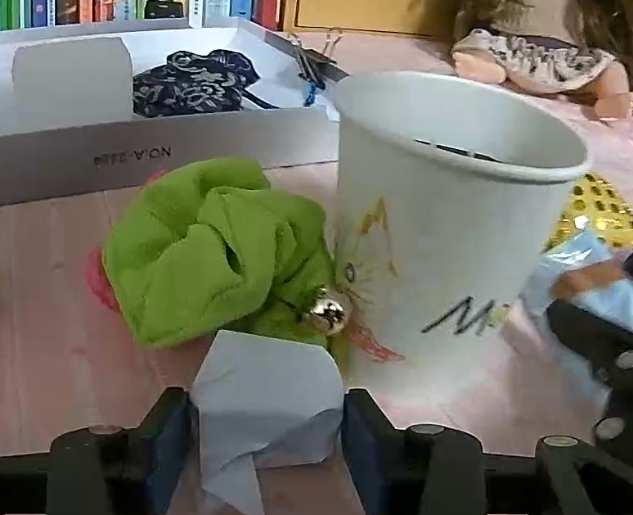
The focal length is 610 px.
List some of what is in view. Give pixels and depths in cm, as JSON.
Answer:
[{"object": "white paper cup", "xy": [446, 223], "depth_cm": 15.2}, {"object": "doll", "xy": [544, 1], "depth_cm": 52.8}, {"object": "green scrunchie", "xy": [216, 254], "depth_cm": 16.7}, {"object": "pale blue folded cloth", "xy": [265, 403], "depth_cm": 14.4}, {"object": "dark patterned pouch", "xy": [191, 83], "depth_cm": 32.3}, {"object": "grey open box", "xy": [52, 147], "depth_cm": 25.1}]

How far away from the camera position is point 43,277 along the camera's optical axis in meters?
0.219

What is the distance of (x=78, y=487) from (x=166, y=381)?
0.112 metres

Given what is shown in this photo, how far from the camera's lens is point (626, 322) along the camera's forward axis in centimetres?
19.1

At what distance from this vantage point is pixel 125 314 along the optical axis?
17.5 centimetres

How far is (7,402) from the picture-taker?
168 mm

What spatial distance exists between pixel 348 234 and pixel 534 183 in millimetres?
55

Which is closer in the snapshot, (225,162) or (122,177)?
(225,162)

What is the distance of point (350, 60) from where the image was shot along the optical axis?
0.537 metres

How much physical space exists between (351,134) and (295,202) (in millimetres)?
33

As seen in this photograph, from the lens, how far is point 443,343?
6.98 inches

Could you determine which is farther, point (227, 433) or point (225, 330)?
point (225, 330)

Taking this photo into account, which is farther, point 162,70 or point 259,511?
point 162,70

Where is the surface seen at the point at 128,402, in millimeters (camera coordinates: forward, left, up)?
(178, 57, -45)

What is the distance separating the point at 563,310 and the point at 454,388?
0.047 metres

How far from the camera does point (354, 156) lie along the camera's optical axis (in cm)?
16.2

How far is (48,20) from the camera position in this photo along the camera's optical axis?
0.526 meters

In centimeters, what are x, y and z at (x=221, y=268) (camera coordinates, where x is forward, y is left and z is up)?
(16.5, 2.6, -0.3)
